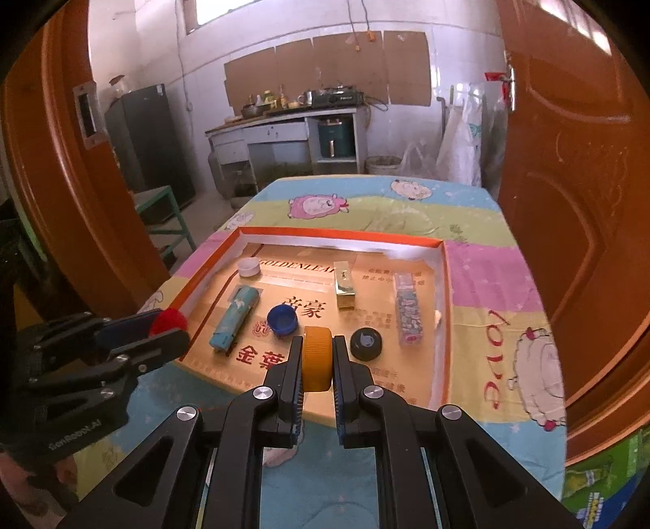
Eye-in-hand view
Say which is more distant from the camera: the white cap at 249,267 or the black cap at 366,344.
The white cap.

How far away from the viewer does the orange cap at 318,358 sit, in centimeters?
9.8 centimeters.

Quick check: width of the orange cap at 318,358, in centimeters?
1.2 centimeters.

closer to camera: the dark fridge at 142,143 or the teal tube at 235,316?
The teal tube.

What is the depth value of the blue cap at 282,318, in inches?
9.7 inches.

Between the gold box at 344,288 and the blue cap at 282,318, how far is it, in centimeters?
6.9 centimeters.

